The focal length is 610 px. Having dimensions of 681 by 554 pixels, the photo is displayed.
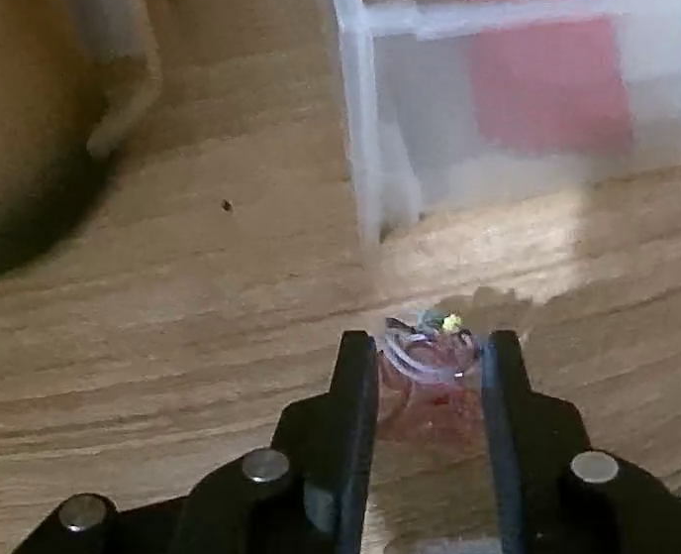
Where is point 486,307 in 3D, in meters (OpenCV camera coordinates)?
(0.039, 0.009, 0.161)

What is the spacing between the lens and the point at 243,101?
0.211 meters

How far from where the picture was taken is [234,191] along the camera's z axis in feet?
0.623

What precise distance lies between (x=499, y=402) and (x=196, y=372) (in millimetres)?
91

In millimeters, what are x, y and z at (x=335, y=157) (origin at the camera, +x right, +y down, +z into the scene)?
(-2, -38, 193)

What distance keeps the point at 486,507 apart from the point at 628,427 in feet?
0.137

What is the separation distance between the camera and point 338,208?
18.3 cm

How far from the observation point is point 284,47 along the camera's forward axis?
0.225m

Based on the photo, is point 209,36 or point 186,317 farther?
point 209,36

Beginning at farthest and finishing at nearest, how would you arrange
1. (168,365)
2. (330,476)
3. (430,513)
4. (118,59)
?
(118,59) > (168,365) > (430,513) > (330,476)

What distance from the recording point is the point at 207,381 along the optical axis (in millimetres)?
158

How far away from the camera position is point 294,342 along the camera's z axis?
0.162m

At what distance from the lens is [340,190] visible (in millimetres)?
186

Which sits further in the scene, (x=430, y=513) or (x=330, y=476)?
(x=430, y=513)

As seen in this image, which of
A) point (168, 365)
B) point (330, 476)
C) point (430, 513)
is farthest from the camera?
point (168, 365)

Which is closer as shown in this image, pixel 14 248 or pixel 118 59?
pixel 14 248

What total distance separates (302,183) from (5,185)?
0.092 metres

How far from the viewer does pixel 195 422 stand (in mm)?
153

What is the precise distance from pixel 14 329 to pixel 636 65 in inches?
7.58

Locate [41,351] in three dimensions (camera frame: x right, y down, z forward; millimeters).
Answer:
(-90, 24, 167)

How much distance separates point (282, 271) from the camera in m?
0.173

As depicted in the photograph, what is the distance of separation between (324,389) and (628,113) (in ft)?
0.360
